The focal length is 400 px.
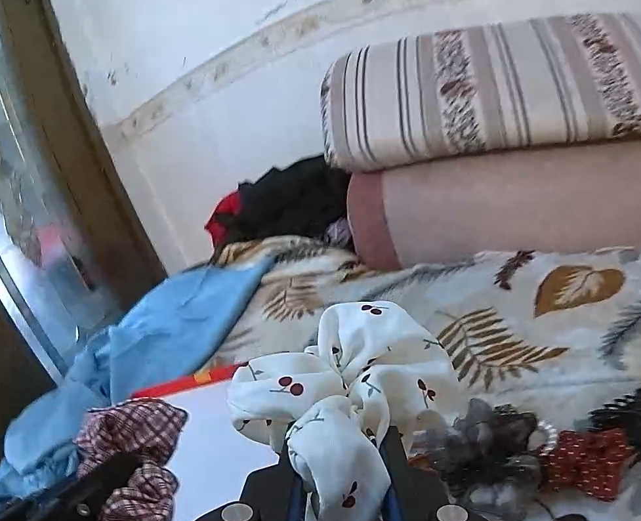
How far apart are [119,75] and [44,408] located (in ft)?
3.724

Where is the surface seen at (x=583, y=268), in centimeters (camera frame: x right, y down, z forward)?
(39.1, -0.5, 51.3)

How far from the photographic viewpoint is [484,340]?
0.456m

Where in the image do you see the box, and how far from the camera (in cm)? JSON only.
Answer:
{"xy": [187, 384], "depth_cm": 54.8}

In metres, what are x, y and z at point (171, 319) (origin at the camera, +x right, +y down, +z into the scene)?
(-0.318, 0.116, 0.814)

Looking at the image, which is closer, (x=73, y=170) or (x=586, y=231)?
(x=586, y=231)

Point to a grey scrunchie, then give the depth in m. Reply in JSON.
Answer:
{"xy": [483, 456], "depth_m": 0.251}

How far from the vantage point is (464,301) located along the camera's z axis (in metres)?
0.545

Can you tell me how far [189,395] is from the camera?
53.8 cm

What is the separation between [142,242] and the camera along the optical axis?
1.368 meters

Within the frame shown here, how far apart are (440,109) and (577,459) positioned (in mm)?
564

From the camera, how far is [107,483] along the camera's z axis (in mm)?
132

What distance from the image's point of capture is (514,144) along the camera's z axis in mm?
578

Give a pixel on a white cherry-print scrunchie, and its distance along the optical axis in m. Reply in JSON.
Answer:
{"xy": [345, 377], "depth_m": 0.117}

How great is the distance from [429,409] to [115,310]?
1.357 m

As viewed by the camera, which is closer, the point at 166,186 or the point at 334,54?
the point at 334,54

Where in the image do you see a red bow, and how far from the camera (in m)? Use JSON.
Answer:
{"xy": [588, 462], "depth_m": 0.225}

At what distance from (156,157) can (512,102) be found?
1.161 meters

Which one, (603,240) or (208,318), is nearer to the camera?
(603,240)

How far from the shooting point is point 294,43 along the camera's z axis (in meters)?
0.949

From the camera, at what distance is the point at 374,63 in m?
0.735

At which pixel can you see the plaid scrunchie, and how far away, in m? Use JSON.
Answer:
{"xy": [128, 436], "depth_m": 0.163}
